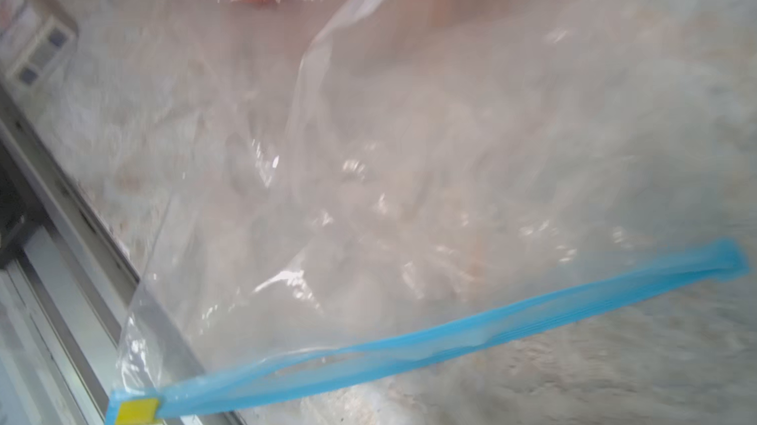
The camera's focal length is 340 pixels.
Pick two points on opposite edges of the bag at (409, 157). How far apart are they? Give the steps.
Real span ≈ 30.2 cm
Opposite edges: (161, 229), (678, 81)
Span in pixels = √((678 - 161)² + (229 - 81)²) = 538 px
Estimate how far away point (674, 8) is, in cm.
16.7
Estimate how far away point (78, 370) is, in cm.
21.2
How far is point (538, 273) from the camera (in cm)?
15.8
